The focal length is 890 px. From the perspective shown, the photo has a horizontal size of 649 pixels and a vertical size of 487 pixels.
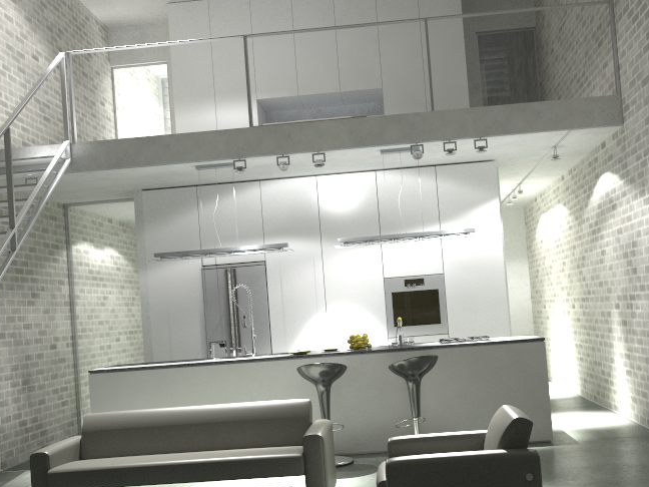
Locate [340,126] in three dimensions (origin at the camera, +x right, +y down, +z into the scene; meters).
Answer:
(0.16, -1.17, 9.01)

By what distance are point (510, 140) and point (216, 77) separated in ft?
17.1

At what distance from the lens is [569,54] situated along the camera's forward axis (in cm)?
1110

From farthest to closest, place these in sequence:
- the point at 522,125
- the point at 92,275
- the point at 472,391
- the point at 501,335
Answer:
the point at 92,275 > the point at 501,335 > the point at 522,125 > the point at 472,391

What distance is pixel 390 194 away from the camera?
10.4 m

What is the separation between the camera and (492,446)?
5.02m

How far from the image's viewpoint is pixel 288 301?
1043 centimetres

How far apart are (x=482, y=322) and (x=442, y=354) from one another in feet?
6.55

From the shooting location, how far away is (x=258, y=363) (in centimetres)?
850

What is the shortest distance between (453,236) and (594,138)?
6.34 feet

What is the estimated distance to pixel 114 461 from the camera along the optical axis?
6.31 meters

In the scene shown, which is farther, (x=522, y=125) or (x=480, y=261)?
(x=480, y=261)

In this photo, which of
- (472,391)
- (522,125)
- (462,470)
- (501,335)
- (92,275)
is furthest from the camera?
(92,275)

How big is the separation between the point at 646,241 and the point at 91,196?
6.50m

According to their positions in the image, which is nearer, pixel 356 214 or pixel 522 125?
pixel 522 125

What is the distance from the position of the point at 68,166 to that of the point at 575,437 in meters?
5.74

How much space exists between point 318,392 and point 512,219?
8833mm

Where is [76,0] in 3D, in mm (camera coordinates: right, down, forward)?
(-3452, -3378, 12607)

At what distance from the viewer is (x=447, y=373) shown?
8338 mm

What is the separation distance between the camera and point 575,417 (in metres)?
9.78

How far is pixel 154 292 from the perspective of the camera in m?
10.6

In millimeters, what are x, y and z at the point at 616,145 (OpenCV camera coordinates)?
(2995, -1000, 9101)

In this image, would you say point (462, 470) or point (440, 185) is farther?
point (440, 185)
